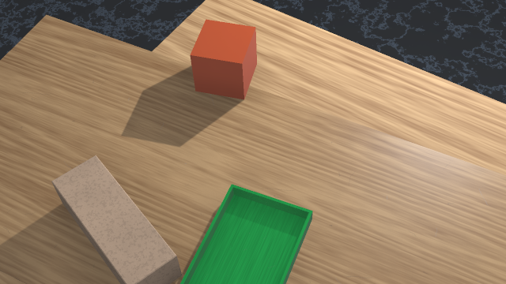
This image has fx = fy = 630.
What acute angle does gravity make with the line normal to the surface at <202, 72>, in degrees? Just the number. 90
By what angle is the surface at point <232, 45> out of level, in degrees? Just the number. 0
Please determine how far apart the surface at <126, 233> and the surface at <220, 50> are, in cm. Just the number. 23.9
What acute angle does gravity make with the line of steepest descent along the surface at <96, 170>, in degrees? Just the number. 90
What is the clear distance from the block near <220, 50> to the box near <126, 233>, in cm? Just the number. 15.4
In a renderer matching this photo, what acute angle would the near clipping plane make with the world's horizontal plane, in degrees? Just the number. 37
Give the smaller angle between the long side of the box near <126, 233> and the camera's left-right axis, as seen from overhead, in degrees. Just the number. 52
